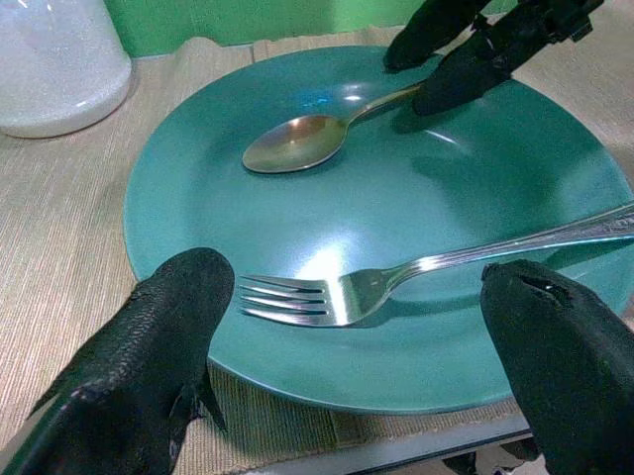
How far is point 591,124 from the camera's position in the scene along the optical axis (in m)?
0.255

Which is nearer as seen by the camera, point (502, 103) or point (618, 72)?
point (502, 103)

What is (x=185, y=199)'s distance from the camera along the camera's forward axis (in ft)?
0.666

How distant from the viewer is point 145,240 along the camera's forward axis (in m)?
0.176

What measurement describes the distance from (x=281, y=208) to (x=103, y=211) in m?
0.100

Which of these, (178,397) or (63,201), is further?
(63,201)

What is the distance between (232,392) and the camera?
0.519 feet

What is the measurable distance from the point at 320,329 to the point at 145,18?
0.941 ft

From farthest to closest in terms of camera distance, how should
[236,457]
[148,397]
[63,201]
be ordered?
[63,201] > [236,457] > [148,397]

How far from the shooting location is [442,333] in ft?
0.502

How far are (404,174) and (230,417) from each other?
149 mm

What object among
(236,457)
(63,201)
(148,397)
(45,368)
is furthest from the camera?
(63,201)

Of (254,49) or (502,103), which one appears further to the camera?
(254,49)

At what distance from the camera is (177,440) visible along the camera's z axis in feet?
0.234

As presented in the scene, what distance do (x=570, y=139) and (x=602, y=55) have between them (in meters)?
0.170

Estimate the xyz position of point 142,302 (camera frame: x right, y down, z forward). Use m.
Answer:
(-0.031, 0.011, 0.071)

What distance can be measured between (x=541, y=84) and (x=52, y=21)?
1.032 ft

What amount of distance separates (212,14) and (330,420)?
1.015 feet

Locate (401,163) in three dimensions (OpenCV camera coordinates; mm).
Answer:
(47, -42, 227)

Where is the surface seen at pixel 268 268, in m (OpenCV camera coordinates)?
(-0.023, 0.014, 0.187)

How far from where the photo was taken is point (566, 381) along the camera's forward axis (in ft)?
0.225

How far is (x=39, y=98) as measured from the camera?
0.241m

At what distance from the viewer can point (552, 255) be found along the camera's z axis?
0.556ft
